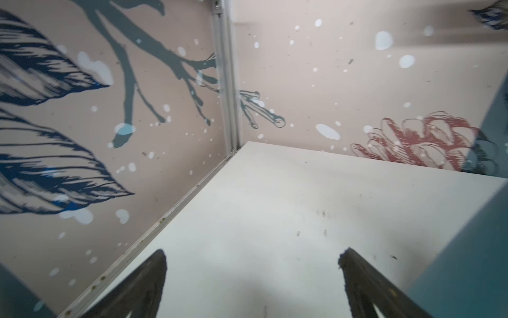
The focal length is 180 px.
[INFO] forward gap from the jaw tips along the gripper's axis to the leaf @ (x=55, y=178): 12.2cm
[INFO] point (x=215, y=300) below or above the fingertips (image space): below
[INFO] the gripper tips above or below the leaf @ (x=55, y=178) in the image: below
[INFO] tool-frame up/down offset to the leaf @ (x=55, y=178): 3.2cm down
